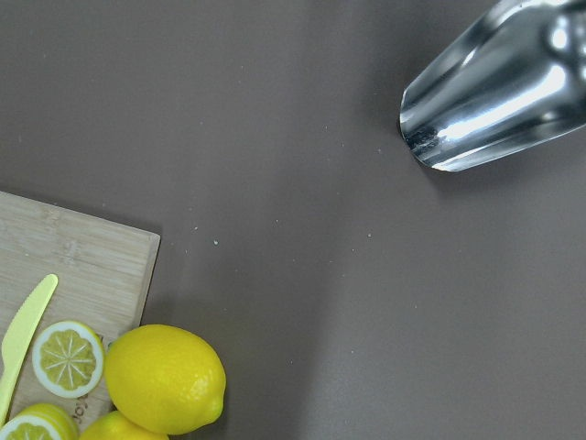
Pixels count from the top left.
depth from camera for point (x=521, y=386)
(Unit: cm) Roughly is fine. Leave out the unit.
30
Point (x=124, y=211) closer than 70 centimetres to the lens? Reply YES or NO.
YES.
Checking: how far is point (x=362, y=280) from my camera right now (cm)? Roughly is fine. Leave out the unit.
32
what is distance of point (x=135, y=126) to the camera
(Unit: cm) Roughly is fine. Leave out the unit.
35
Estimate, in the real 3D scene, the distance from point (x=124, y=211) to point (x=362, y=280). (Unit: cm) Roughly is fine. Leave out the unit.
20
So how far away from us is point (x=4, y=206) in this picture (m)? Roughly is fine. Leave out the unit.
0.34
